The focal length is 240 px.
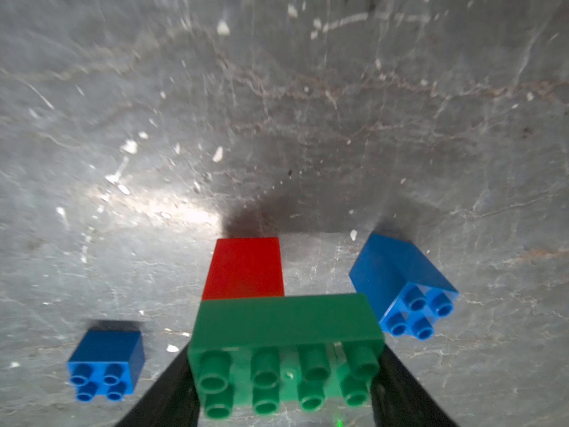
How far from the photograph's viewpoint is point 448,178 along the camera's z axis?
0.130 m

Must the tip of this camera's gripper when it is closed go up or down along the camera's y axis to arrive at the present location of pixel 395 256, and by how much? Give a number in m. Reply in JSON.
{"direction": "up", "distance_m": 0.030}

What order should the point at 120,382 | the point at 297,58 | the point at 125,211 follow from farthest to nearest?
the point at 120,382
the point at 125,211
the point at 297,58

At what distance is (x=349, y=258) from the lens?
14.8 centimetres

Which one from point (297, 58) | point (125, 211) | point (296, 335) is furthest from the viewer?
point (125, 211)

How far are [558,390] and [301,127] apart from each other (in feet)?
1.376

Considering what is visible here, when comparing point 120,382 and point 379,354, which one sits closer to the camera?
point 379,354

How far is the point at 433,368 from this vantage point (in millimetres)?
219

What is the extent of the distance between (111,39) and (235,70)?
1.76 inches

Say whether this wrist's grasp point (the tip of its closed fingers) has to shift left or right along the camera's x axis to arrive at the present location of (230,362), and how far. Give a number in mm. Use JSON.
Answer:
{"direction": "left", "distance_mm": 19}

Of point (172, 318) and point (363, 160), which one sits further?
point (172, 318)

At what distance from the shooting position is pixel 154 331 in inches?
6.25

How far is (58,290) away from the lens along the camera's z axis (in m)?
0.137

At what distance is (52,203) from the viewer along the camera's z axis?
114 millimetres

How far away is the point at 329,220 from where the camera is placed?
13.4 cm

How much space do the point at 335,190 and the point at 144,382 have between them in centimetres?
19.4

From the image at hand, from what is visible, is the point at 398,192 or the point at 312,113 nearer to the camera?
the point at 312,113

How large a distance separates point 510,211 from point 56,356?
304mm

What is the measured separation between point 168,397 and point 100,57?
0.366 ft

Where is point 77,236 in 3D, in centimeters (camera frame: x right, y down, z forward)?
(-10.4, 1.1, 12.3)

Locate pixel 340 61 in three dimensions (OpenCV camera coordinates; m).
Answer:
(0.024, -0.059, 0.099)

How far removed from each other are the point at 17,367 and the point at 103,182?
15.1cm

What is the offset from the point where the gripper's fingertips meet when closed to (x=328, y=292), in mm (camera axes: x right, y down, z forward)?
(27, -2, 64)

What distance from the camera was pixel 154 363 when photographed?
0.569ft

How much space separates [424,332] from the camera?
0.400 ft

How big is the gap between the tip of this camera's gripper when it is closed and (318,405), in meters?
0.020

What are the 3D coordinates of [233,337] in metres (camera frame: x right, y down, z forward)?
(-0.016, 0.036, 0.075)
